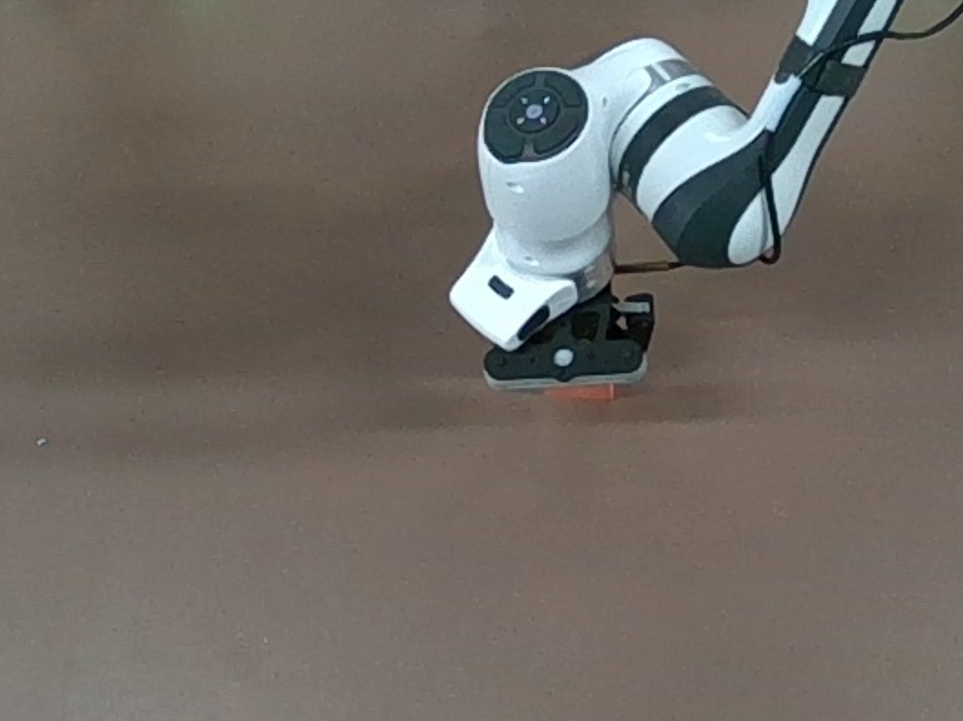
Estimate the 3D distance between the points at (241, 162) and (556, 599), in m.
0.54
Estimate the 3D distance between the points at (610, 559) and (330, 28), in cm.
62.8
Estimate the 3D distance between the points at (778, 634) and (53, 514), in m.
0.66
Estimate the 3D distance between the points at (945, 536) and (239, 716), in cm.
63.3
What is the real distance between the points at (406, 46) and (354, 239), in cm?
22.4
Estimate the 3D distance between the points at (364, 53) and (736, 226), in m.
0.62
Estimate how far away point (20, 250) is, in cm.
118.1
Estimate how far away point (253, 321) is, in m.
1.15
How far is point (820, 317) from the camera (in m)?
1.14
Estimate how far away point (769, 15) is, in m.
1.26
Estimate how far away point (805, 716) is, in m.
1.01
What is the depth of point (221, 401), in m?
1.12
